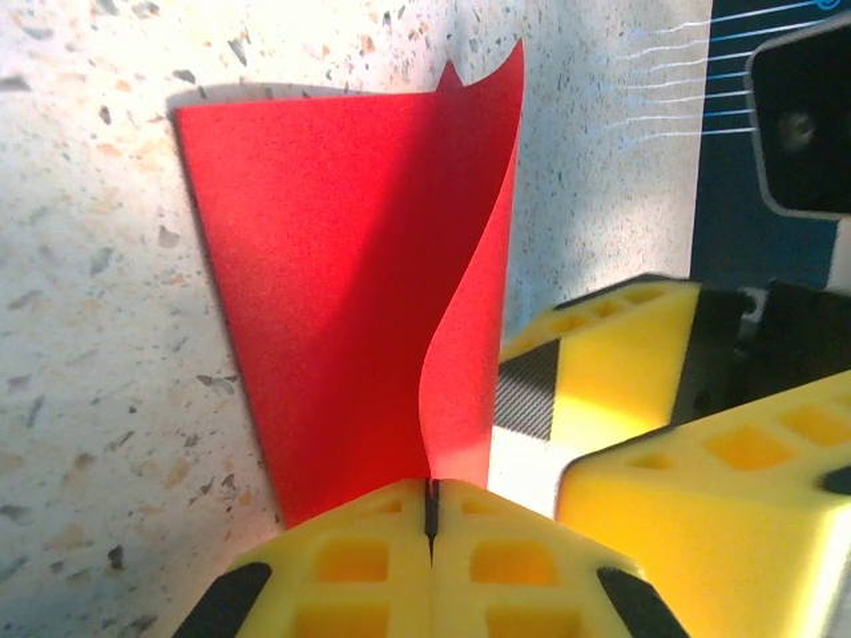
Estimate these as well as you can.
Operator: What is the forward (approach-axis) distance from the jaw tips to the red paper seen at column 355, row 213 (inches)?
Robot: ~1.0 in
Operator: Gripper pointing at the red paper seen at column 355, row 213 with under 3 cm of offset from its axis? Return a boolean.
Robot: false
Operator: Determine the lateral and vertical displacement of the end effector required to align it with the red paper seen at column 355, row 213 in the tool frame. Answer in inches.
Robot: left: 0.6 in, up: 1.8 in
